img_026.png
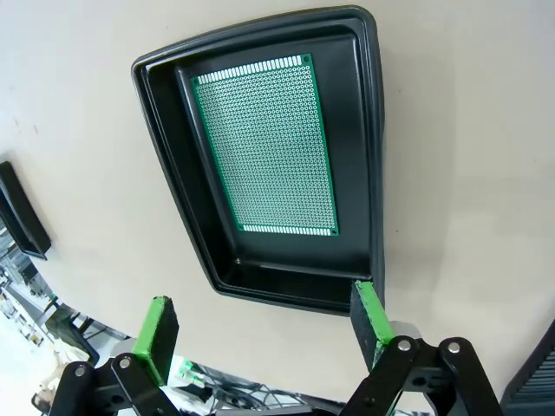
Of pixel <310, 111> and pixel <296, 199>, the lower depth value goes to pixel <310, 111>.
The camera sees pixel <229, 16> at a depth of 15.2 cm.
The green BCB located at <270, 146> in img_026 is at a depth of 19.0 cm.
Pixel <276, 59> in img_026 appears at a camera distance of 15.8 cm.
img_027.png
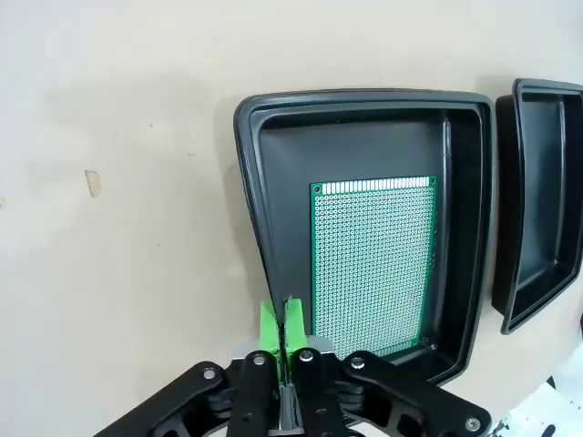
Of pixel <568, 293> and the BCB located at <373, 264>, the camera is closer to the BCB located at <373, 264>.
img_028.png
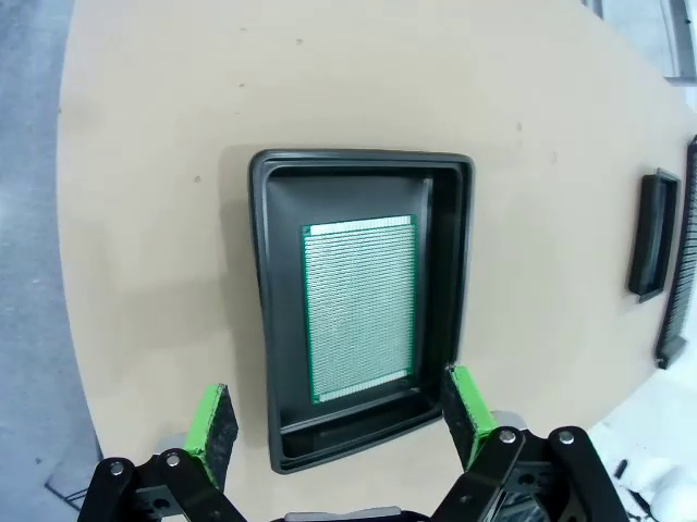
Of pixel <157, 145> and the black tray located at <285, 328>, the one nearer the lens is pixel <157, 145>.
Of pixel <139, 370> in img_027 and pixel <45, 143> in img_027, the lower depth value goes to pixel <45, 143> in img_027.
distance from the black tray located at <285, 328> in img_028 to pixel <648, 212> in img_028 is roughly 48.5 cm
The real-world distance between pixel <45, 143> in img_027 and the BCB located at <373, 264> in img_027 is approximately 17.1 cm.
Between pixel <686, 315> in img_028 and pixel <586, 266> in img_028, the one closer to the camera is pixel <586, 266> in img_028.
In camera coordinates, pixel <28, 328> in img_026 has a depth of 158.8 cm.
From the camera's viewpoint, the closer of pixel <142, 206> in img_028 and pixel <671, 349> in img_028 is pixel <142, 206> in img_028.
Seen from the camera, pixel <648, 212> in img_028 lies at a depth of 41.1 cm.
